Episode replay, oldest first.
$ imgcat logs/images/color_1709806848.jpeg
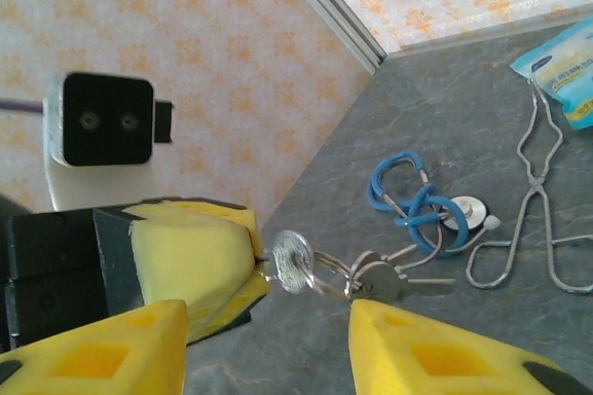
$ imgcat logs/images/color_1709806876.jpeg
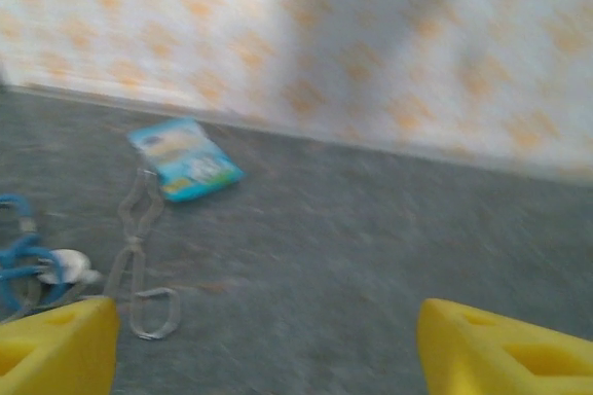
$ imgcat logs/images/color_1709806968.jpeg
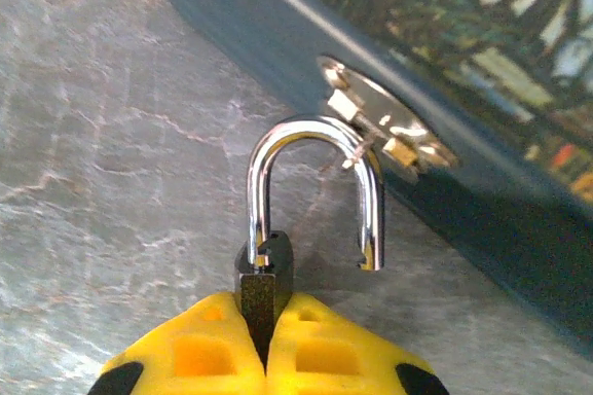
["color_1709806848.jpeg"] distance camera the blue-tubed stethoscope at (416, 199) About 420 millimetres
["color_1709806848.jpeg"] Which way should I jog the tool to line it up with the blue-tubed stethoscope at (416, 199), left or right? Right
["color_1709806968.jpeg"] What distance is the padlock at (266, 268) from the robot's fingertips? About 17 millimetres
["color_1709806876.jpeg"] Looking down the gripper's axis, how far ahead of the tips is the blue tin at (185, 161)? About 378 millimetres
